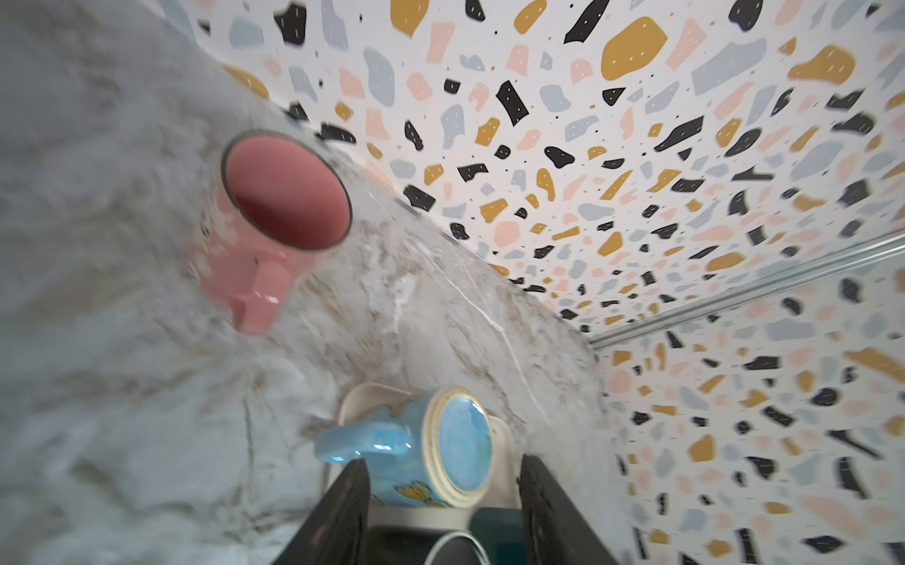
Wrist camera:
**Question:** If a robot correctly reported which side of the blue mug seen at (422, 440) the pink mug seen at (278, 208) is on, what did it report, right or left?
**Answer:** Left.

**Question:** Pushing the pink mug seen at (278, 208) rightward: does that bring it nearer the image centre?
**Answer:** Yes.

